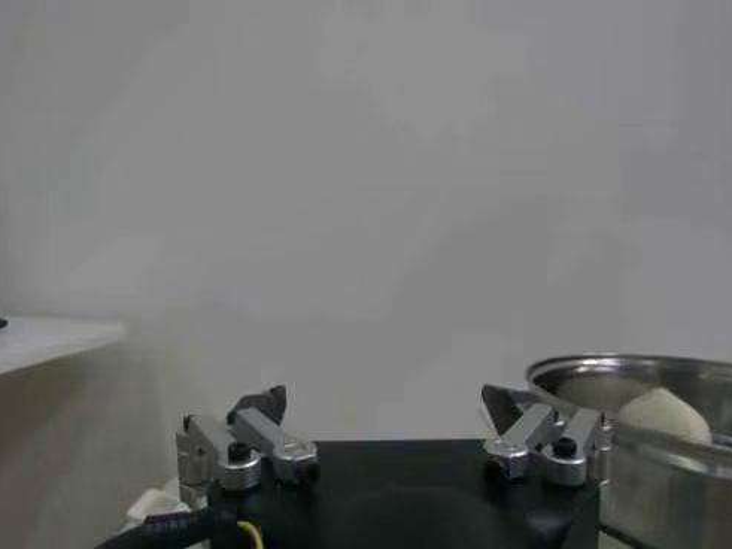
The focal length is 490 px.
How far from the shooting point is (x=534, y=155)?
64.6 cm

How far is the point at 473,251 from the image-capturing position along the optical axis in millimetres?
656

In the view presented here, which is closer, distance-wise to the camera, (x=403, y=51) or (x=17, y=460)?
(x=403, y=51)

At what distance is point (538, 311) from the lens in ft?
2.161

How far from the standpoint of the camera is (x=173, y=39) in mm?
656

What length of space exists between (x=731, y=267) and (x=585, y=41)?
0.354 metres

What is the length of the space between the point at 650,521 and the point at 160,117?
2.253 feet

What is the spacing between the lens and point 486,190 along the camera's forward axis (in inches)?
25.61

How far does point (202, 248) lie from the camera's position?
2.196 ft

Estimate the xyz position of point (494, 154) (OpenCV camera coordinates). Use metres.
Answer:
(0.169, -0.158, 0.648)

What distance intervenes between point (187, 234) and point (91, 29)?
30.8 cm

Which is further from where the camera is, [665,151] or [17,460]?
[17,460]

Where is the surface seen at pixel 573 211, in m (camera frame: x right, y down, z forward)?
(0.273, -0.083, 0.648)

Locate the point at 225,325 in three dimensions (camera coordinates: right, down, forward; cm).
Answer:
(-19.4, 7.1, 67.5)

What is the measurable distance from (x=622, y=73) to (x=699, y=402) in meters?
0.414

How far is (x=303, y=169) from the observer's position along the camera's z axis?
65.8 centimetres

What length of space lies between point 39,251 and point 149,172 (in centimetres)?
19.5

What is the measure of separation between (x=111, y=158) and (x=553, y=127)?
59.8 cm

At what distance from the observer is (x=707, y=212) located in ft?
2.104

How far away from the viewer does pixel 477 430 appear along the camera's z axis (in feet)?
2.208
